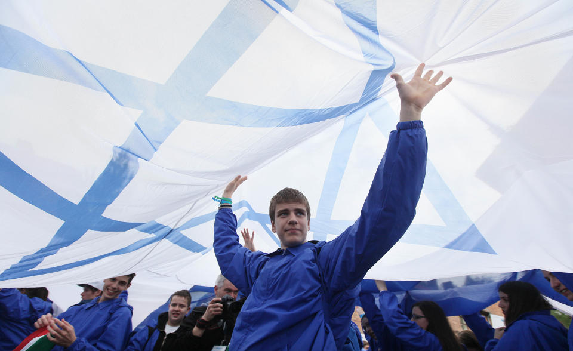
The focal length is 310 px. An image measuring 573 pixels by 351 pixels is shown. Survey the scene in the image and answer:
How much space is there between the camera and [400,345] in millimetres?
1950

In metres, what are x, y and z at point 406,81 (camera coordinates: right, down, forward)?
(0.54, -0.43, 1.41)

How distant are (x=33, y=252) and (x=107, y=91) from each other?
76cm

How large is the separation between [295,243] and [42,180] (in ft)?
3.03

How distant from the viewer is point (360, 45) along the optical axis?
1.08 m

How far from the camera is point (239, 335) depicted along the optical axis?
0.94m

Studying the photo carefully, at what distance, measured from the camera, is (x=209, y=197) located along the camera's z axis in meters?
1.80

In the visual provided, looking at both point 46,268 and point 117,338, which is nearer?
point 46,268

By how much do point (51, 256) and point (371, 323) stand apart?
185 centimetres

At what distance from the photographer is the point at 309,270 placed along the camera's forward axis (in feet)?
3.19

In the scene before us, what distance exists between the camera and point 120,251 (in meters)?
1.68

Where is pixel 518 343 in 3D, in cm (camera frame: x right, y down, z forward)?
(102, 74, 136)

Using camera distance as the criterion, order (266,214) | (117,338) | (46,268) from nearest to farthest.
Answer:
(46,268), (117,338), (266,214)

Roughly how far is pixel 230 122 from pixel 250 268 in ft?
1.85

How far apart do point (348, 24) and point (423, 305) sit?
184cm

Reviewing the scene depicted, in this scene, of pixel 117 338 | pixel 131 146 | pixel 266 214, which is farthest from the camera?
pixel 266 214

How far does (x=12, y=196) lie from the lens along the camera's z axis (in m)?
1.10

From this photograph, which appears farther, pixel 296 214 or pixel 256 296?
pixel 296 214

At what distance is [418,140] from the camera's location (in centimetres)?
79

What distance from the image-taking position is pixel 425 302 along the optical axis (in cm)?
206

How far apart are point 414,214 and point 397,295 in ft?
6.20

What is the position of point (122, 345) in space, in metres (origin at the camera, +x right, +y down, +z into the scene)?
(-0.92, 0.95, 1.74)

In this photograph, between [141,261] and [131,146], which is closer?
[131,146]
